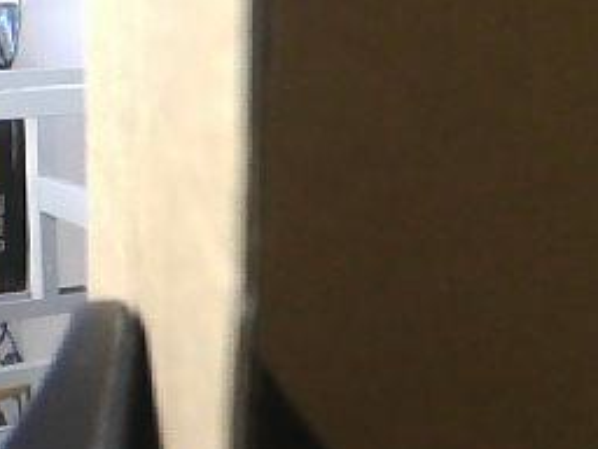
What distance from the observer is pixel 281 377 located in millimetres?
86

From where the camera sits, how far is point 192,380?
0.093 meters

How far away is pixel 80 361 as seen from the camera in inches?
4.03

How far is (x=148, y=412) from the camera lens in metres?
0.102

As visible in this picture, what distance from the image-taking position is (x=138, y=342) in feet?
0.356

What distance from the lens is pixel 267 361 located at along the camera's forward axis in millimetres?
86
